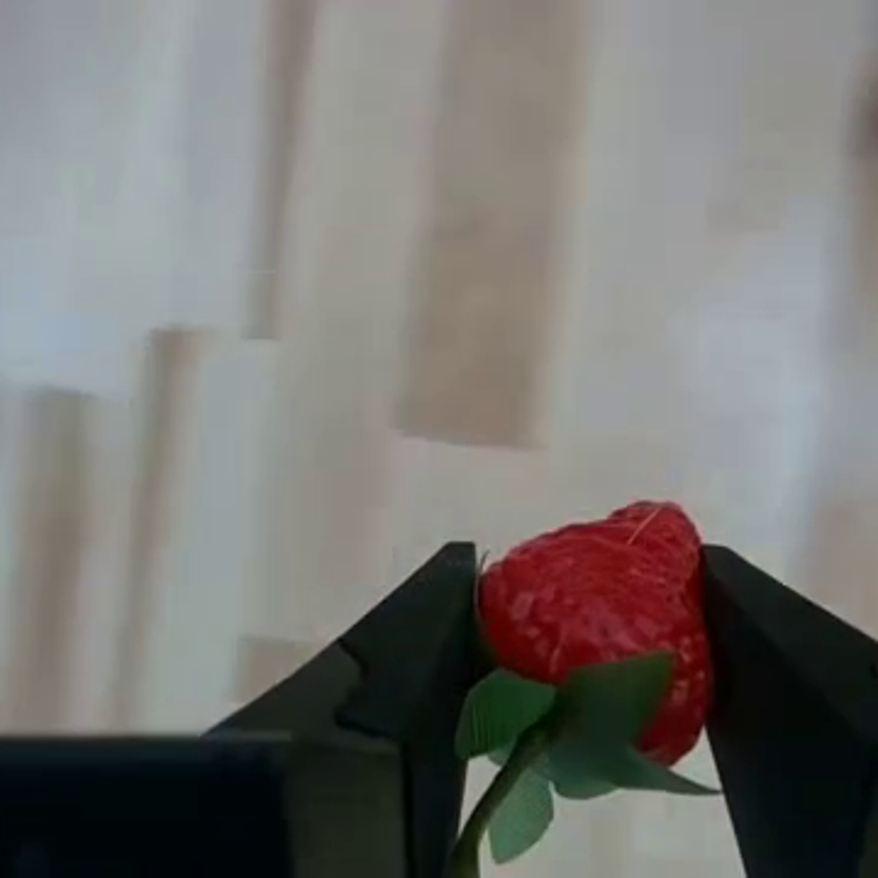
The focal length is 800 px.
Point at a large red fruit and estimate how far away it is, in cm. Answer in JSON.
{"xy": [588, 596], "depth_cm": 8.8}
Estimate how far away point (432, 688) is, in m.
0.071
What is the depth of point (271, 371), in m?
0.266
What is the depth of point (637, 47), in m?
0.253
